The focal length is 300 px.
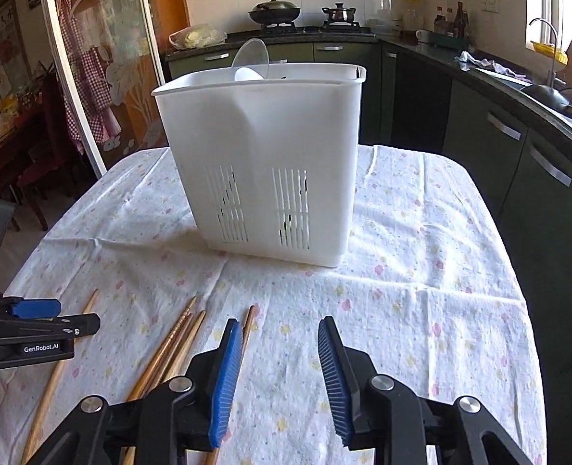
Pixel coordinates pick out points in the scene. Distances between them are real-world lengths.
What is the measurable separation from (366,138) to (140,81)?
1.42 meters

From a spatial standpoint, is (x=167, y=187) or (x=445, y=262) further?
(x=167, y=187)

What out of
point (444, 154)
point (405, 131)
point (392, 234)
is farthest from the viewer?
point (405, 131)

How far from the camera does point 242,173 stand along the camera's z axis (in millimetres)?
208

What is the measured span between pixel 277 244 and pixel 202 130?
0.11 m

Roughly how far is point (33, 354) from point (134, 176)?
35.1 centimetres

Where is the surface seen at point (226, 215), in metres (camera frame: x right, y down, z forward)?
(-0.049, -0.014, 0.243)

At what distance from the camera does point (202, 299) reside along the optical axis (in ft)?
0.78

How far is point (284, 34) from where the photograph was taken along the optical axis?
1488 millimetres

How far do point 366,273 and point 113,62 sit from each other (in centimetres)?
144.1

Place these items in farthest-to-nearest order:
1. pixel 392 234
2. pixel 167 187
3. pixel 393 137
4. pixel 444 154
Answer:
pixel 393 137, pixel 444 154, pixel 167 187, pixel 392 234

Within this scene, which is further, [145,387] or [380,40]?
[380,40]

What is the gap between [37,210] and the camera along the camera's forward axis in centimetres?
152.5

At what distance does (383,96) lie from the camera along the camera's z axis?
1.58 meters

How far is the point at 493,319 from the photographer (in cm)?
19.7

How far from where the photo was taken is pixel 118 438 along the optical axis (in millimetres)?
55

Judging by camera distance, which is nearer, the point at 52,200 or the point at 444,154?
the point at 444,154

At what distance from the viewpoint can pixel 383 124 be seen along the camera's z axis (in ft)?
5.49

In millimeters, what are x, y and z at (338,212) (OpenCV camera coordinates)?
(37, -15, 210)

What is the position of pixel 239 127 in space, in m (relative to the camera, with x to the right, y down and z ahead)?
(-0.029, -0.068, 0.182)

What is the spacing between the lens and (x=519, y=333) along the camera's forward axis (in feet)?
0.59

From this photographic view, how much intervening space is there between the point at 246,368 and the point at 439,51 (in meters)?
1.50

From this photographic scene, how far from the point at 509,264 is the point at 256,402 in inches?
10.46
